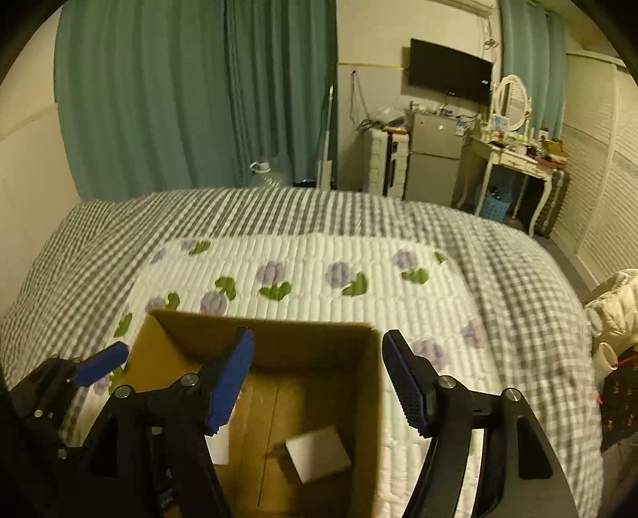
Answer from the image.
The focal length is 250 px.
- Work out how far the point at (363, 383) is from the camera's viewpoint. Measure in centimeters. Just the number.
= 20.9
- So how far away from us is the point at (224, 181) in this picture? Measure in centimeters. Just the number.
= 185.0
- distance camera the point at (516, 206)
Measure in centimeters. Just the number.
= 177.1
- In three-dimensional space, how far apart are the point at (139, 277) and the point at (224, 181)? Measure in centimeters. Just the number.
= 173.7
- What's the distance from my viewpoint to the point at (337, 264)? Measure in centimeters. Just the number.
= 37.0
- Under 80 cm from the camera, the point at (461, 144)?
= Nope
